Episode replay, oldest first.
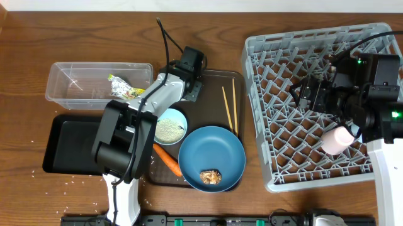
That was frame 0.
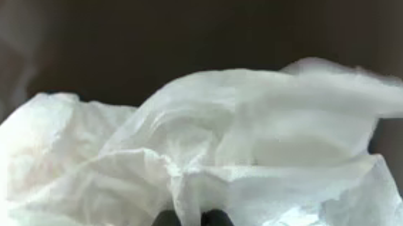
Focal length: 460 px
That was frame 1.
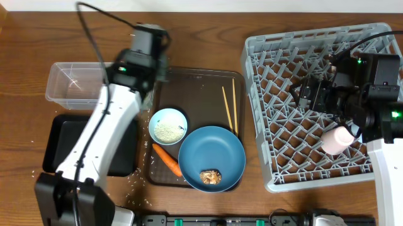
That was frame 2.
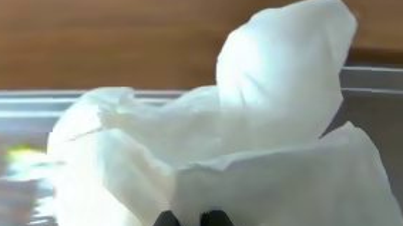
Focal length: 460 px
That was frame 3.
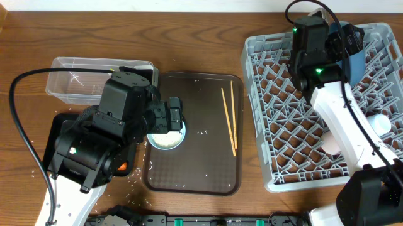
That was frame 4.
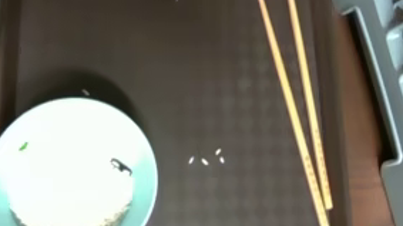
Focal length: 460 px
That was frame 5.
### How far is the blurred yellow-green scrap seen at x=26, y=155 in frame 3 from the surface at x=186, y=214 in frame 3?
My estimate is 271 mm.

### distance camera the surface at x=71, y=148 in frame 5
The camera is 369 mm from the surface at x=71, y=148 in frame 5.

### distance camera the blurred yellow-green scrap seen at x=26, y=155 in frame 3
Estimated at 334 mm.

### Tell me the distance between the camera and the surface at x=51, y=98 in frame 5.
Approximately 376 mm.

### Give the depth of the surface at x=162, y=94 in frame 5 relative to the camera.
Around 401 mm.

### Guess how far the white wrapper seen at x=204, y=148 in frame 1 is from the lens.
I'd estimate 100 mm.

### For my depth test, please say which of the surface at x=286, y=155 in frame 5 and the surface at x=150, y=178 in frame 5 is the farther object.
The more distant is the surface at x=286, y=155 in frame 5.

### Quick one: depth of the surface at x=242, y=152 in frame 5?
The surface at x=242, y=152 in frame 5 sits about 411 mm away.

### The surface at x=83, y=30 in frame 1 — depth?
I'd say 105 mm.

